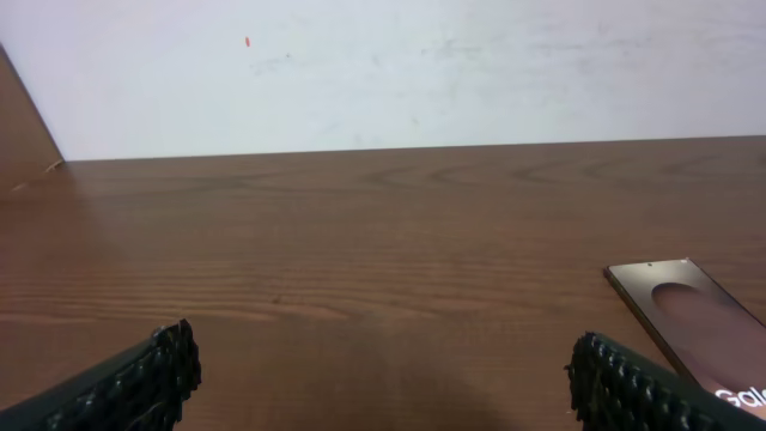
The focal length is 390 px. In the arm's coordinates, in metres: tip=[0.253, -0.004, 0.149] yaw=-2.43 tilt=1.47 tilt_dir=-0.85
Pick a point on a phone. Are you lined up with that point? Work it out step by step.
Phone: pixel (709, 334)
Where the gripper would land, going straight down: below the image
Offset right in the image ≈ 0.226 m
Offset up in the image ≈ 0.127 m
Image right, in the arm's axes = (cos(yaw), sin(yaw)) = (cos(-2.43), sin(-2.43)) = (-0.757, -0.653)
Image up, in the arm's axes = (-sin(yaw), cos(yaw)) = (0.653, -0.757)
Move = offset right × image right + offset up × image up = 0.226 × (-0.757, -0.653) + 0.127 × (0.653, -0.757) = (-0.088, -0.244) m
Target = tip + move = (0.253, -0.004) + (-0.088, -0.244) = (0.165, -0.248) m
Distance to move = √((-0.088)² + (-0.244)²) = 0.259 m
Lined up (within 0.02 m)? 0.259 ≥ 0.02, so no
